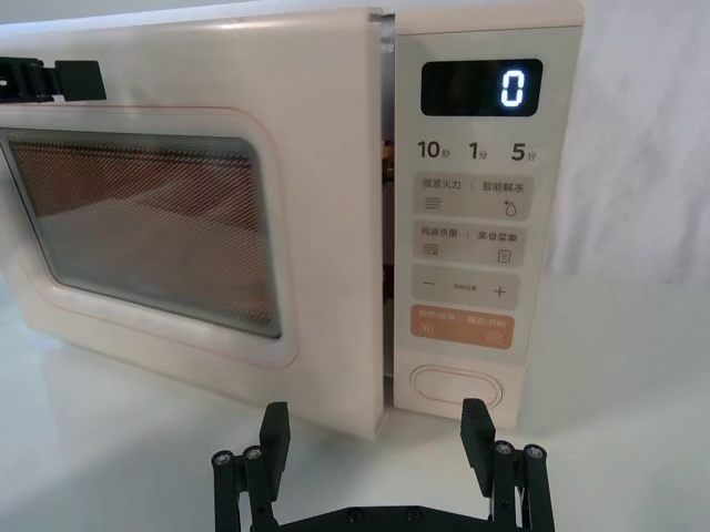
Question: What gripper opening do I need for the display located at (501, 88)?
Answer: Approximately 2.3 cm.

